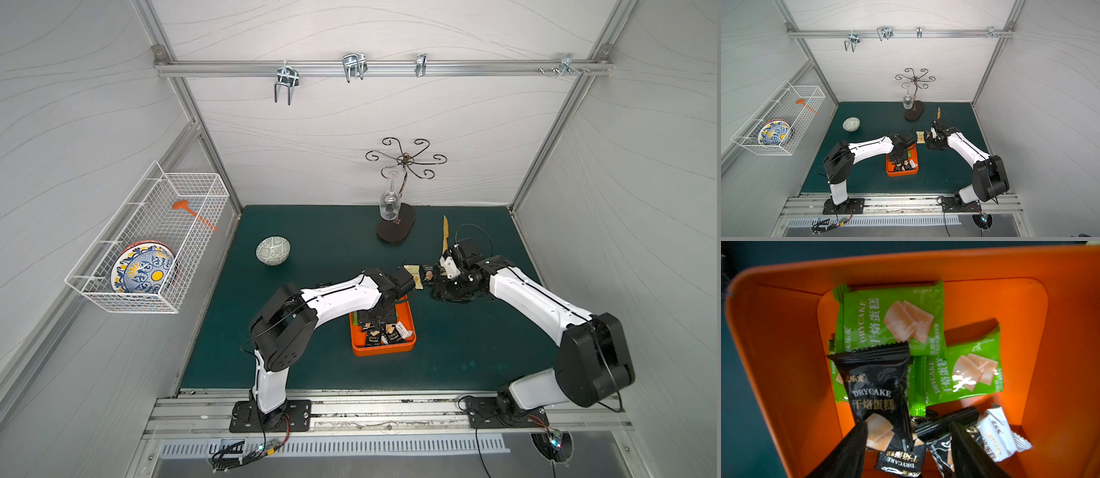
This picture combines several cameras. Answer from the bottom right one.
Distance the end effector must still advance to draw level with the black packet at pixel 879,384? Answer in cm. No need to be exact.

1 centimetre.

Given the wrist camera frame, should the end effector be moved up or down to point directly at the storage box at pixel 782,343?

Up.

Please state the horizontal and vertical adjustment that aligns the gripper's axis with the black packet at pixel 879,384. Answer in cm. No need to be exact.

2 centimetres to the left; 3 centimetres up.

